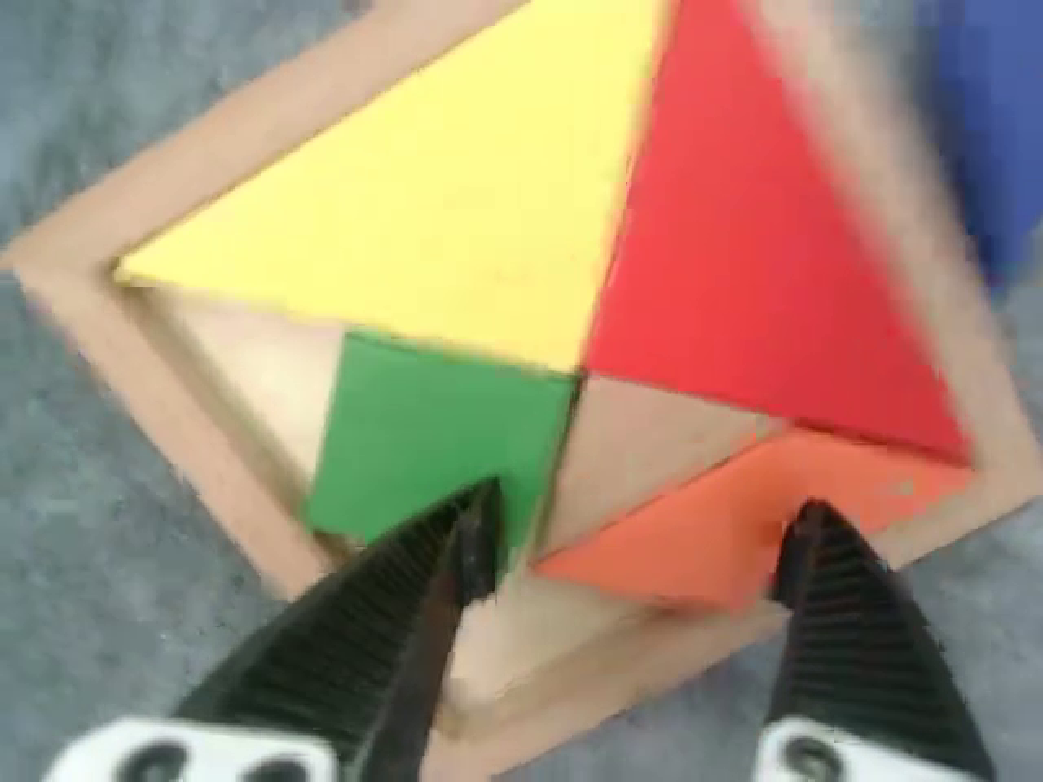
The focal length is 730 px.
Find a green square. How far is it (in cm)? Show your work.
Location: (426, 422)
Endpoints: (327, 429), (550, 476)
Span in the image = √((550 − 327)² + (476 − 429)²) = 228 px
Physical span ≈ 3.6 cm
Depth = focal length × physical span / span in the image = 730 × 3.6 / 228 = 11.5 cm
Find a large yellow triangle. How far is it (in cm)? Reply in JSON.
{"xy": [450, 215], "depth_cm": 10.5}
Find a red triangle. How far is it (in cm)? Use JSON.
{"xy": [747, 297], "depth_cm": 11.1}
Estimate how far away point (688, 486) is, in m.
0.120
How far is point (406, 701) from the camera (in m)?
0.089
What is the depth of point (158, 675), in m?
0.133
